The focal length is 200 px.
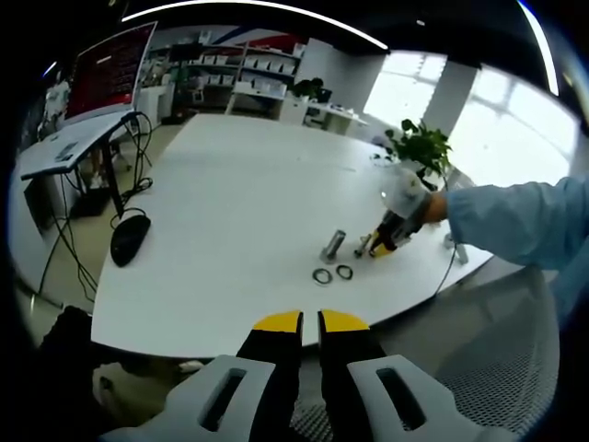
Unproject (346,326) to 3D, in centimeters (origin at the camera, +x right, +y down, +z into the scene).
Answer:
(2.1, 5.3, 8.8)

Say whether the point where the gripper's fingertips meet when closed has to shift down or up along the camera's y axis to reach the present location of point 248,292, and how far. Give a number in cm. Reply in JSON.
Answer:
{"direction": "down", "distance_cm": 5.4}

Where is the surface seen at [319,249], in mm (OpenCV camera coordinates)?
(30, 52, 385)

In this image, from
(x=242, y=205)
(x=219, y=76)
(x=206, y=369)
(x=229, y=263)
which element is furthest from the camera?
(x=219, y=76)

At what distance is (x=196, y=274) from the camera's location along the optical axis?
0.870 feet

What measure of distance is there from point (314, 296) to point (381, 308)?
131 millimetres

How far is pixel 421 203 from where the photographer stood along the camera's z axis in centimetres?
27.8

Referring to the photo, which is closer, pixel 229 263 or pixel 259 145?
pixel 229 263

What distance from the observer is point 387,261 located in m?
0.413

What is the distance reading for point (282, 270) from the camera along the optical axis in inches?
12.70

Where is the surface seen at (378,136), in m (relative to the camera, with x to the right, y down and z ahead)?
(1.607, -1.869, 3.724)

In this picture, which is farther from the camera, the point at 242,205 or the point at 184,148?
the point at 184,148

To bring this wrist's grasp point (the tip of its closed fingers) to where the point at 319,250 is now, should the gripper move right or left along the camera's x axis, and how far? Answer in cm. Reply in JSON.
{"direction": "right", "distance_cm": 3.3}

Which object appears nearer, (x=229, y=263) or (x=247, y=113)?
(x=229, y=263)

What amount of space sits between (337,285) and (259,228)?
0.185 m

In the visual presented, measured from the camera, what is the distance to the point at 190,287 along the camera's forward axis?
24.5 centimetres

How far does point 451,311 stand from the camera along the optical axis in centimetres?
34.5

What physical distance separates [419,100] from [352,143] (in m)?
2.980

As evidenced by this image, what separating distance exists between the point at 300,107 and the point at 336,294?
3.064 meters

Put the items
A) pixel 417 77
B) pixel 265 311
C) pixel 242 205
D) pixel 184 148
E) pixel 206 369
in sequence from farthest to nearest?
pixel 417 77, pixel 184 148, pixel 242 205, pixel 265 311, pixel 206 369

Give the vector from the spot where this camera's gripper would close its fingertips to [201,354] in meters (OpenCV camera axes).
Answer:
(-0.130, 0.119, 0.057)

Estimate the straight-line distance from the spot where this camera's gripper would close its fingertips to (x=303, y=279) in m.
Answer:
0.202

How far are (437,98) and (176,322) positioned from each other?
402.1 centimetres

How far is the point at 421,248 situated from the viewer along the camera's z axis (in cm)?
50.2

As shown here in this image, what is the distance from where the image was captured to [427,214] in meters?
0.293

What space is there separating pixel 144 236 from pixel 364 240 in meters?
0.461

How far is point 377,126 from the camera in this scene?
371.0 centimetres
